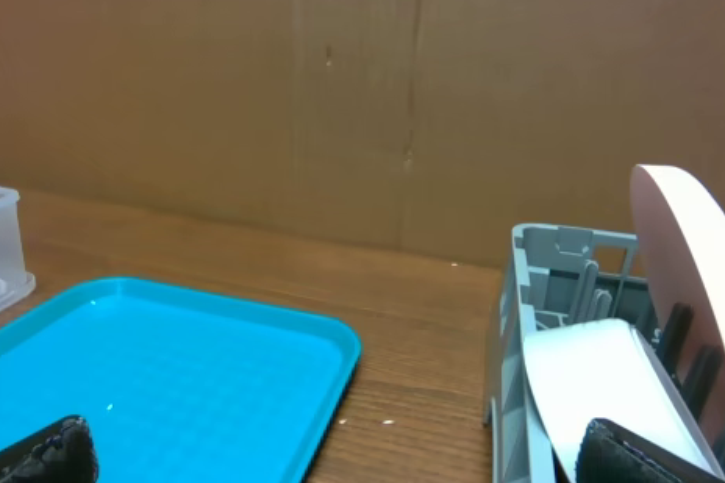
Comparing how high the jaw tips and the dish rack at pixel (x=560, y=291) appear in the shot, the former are lower.
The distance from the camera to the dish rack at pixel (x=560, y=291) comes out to 0.470 m.
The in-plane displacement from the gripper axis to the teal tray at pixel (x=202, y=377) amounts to 0.108 m left and 0.184 m down.
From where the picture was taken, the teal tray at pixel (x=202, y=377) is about 0.406 m away.
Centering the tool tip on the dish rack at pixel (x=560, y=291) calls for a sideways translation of 0.207 m right.
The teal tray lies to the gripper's left.
